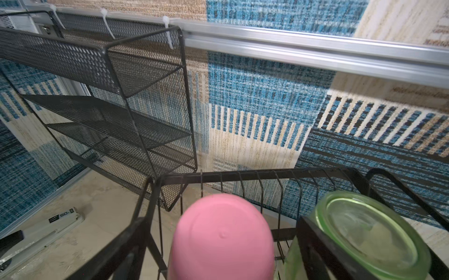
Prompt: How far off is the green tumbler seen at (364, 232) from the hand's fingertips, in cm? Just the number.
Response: 10.8

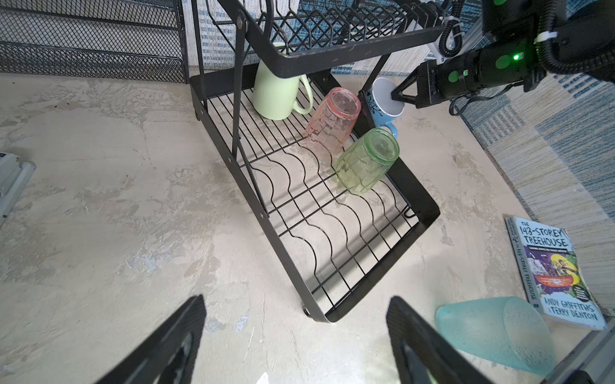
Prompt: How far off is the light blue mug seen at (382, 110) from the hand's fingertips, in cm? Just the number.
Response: 40.0

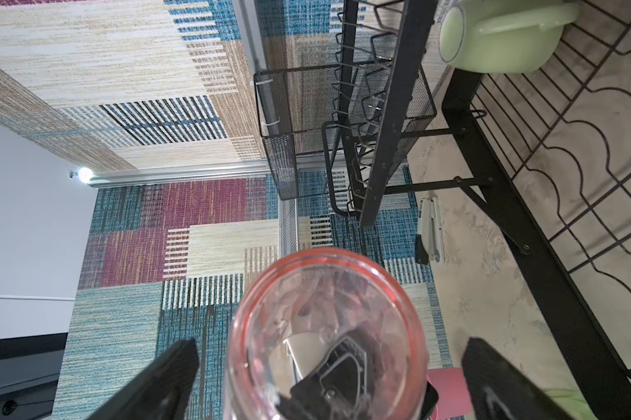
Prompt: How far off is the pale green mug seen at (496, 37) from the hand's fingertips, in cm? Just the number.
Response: 34.9

